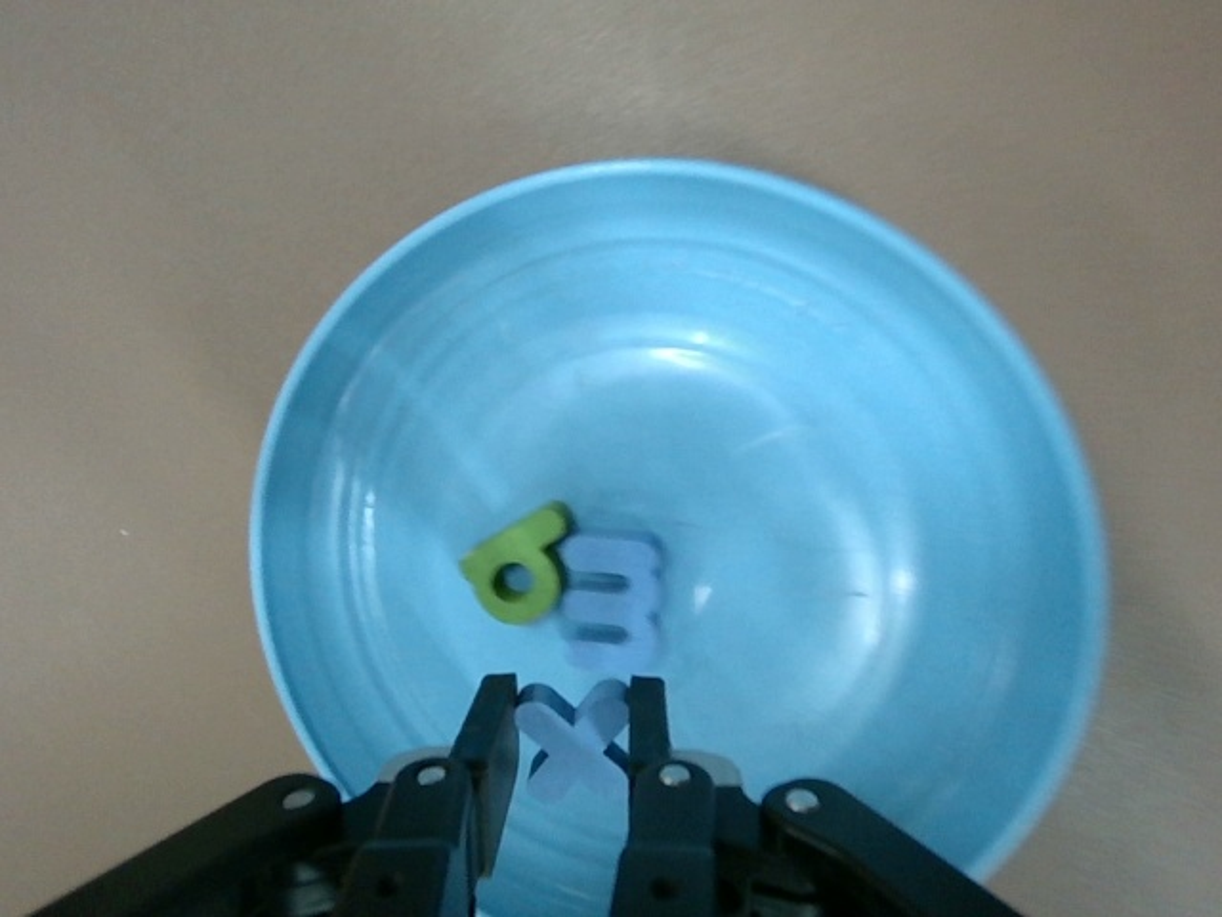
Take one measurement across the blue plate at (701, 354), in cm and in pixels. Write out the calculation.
Actual size: about 19.0 cm
Edge pixels: (267, 442), (1105, 554)
Size in pixels = sqrt((1105 - 267)^2 + (554 - 442)^2) = 845 px
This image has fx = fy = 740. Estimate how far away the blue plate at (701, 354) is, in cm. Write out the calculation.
Distance from the camera = focal length * actual size / size in pixels = 740 * 19.0 / 845 = 16.6 cm
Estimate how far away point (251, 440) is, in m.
0.21
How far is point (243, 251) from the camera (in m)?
0.20
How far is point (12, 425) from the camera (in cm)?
22.7
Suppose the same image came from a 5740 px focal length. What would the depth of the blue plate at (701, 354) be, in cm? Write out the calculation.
Distance from the camera = focal length * actual size / size in pixels = 5740 * 19.0 / 845 = 129.1 cm
